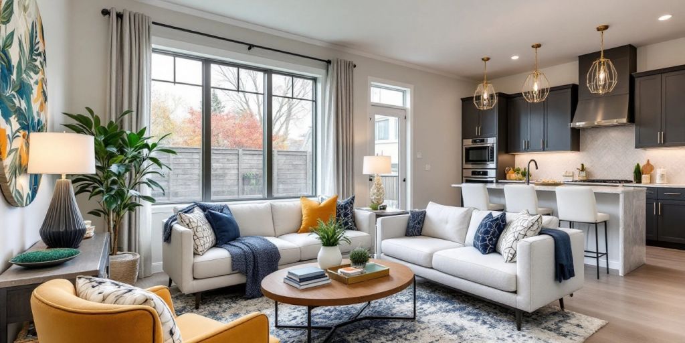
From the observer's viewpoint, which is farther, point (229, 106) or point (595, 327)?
point (229, 106)

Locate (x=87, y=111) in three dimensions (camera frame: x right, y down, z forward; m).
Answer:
(-2.49, -0.58, 3.64)

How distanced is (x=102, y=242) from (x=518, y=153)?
677 centimetres

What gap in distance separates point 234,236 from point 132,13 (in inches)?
98.3

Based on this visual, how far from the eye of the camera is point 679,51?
538cm

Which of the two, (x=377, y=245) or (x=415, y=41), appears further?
(x=415, y=41)

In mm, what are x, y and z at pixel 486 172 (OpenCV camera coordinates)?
(2721, 19, 7043)

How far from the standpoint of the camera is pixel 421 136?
6676mm

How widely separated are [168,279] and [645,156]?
6.91 metres

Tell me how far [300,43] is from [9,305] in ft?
14.3

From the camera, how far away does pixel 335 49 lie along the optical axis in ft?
18.2

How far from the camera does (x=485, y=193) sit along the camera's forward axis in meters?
4.92

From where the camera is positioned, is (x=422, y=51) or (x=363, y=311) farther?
(x=422, y=51)

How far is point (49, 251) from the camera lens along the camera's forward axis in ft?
6.37

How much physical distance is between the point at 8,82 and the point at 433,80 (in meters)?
6.20

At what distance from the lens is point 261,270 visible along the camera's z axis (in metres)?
3.35

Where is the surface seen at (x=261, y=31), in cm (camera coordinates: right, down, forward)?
(-105, -180, 480)

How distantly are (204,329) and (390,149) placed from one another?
4992 mm

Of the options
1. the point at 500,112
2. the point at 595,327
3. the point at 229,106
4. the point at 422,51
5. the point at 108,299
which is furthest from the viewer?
the point at 500,112

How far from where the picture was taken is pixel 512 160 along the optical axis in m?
7.27

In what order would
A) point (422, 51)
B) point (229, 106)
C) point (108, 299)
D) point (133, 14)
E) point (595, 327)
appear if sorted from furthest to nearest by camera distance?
1. point (422, 51)
2. point (229, 106)
3. point (133, 14)
4. point (595, 327)
5. point (108, 299)

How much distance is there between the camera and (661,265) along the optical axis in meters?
4.36

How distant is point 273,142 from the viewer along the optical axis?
506 centimetres
